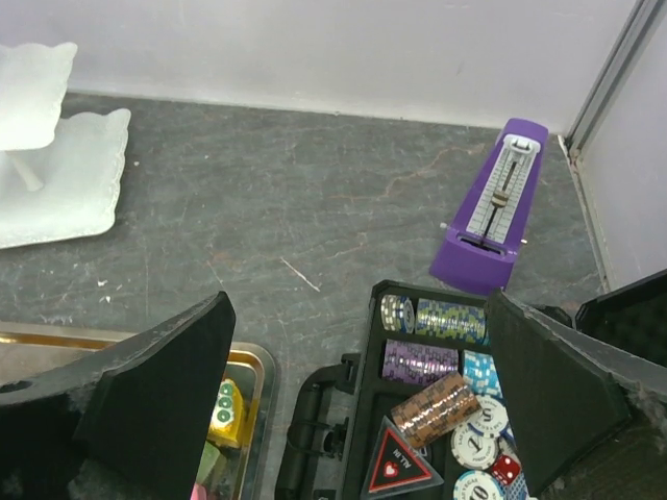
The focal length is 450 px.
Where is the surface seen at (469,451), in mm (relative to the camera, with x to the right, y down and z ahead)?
(115, 170, 371)

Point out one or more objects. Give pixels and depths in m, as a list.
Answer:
- white stand [29, 177]: 0.610 m

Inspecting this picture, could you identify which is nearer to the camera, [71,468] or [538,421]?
[71,468]

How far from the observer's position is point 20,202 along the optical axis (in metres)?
0.613

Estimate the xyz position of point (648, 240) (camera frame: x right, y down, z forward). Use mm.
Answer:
(380, -12, 515)

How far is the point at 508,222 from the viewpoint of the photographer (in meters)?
0.457

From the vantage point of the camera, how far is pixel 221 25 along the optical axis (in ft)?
2.208

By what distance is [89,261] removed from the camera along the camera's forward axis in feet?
1.843

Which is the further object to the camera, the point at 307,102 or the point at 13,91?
the point at 307,102

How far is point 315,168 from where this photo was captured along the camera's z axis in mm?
656

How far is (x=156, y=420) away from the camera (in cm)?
9.5

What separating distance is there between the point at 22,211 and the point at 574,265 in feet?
2.331

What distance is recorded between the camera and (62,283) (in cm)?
54.4

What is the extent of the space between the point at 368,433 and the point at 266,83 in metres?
0.570

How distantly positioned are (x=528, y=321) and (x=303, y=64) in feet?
2.200

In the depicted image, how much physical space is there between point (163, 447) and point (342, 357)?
345 mm

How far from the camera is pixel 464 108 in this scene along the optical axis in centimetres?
71.9

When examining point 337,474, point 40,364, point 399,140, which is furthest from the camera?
point 399,140
